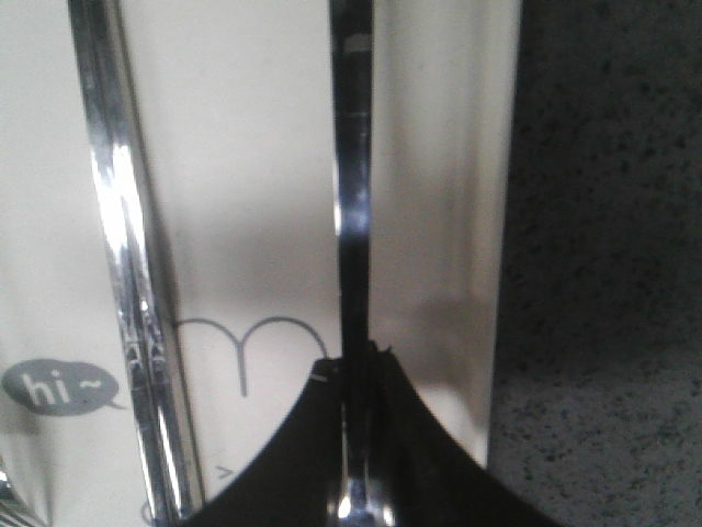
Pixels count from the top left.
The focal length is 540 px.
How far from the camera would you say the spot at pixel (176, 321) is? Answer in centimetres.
14.0

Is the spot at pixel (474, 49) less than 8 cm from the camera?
no

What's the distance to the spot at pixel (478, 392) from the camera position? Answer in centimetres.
14.1

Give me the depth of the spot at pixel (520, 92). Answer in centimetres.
11.8

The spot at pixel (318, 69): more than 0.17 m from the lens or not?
no

